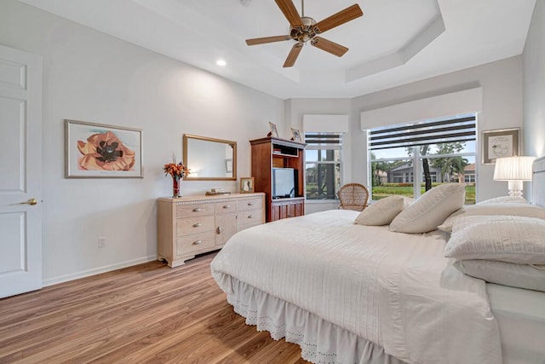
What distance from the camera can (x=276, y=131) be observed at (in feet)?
15.2

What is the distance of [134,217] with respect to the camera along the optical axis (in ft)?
10.1

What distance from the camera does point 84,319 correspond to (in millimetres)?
1870

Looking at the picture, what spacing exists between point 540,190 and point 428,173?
2457 mm

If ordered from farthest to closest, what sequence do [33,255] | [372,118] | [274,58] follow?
[372,118] > [274,58] > [33,255]

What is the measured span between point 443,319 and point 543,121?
2488 millimetres

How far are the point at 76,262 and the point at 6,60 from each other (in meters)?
2.08

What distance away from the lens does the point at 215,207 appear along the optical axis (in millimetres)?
3385

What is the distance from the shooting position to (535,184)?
7.09 feet

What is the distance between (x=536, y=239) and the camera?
0.90 m

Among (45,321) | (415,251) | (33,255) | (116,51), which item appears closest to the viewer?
(415,251)

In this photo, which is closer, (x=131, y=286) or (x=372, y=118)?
(x=131, y=286)

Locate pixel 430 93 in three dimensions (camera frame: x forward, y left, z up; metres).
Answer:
(4.09, -2.72, 1.53)

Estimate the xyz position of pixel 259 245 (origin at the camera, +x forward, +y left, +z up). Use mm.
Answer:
(1662, 92, -447)

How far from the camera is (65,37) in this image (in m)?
2.59

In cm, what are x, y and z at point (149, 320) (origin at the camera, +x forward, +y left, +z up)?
(184, 95, -107)

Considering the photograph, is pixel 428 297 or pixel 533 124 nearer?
pixel 428 297

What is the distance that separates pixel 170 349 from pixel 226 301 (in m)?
0.65

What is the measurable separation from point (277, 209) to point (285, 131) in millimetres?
1886

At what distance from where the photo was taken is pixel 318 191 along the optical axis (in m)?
5.23

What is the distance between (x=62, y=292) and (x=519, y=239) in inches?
134

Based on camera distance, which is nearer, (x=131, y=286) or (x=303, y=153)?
(x=131, y=286)

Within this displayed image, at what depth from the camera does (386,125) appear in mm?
4543
